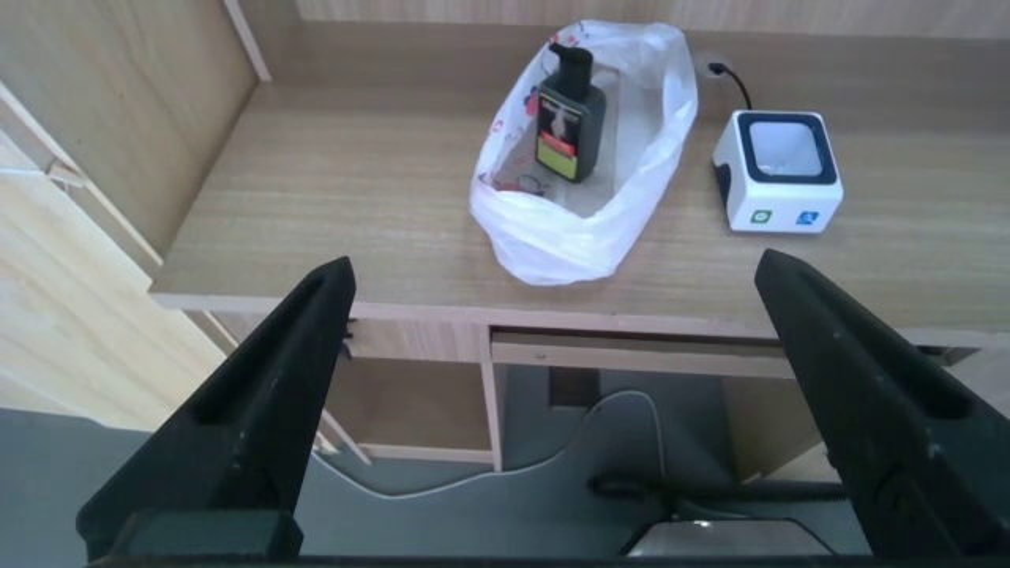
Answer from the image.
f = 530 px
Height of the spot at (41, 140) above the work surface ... 0.126 m
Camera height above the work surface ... 0.410 m
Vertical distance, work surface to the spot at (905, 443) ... 0.331 m
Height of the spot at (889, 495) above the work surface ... 0.323 m
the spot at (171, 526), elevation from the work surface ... 0.339 m
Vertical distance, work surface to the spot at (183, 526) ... 0.339 m
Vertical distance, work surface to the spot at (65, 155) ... 0.111 m
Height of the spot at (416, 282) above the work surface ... 0.000 m
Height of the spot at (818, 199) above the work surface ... 0.048 m
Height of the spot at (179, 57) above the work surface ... 0.091 m
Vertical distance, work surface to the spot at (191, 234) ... 0.000 m
